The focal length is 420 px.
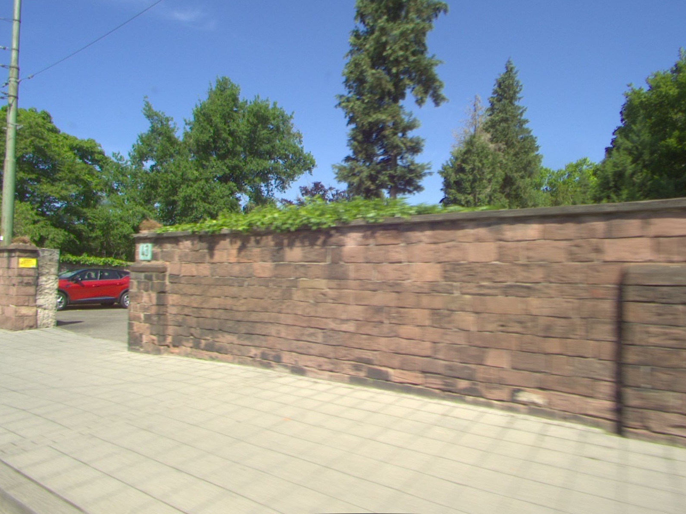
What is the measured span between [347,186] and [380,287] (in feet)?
23.4

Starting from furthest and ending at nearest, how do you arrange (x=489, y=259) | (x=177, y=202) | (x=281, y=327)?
(x=177, y=202) → (x=281, y=327) → (x=489, y=259)

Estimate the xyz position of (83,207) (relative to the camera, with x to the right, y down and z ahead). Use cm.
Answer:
(-2028, -376, 3421)

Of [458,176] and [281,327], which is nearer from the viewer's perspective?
[281,327]

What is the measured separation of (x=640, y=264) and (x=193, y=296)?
20.5 feet

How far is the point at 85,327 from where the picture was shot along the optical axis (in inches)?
440

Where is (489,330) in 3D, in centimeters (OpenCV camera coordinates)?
(151, 73, 424)

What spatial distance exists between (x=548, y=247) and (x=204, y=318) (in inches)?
206

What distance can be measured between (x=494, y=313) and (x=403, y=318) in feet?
3.41

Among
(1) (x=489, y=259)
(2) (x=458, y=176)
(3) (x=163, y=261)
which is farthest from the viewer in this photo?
(2) (x=458, y=176)

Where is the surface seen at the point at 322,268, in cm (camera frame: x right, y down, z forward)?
(-26, 15, 556)

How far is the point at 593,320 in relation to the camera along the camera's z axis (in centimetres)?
361

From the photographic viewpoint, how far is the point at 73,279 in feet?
53.9

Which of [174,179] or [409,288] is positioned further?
[174,179]

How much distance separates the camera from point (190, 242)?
284 inches

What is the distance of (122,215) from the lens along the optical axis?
105ft

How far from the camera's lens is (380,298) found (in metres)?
5.04

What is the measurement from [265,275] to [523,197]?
884 inches

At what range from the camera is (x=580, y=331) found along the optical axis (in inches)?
145

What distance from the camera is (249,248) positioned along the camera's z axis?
21.0 feet

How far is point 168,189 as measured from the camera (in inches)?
1197

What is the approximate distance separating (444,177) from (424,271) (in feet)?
57.5

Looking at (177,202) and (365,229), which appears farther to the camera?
(177,202)
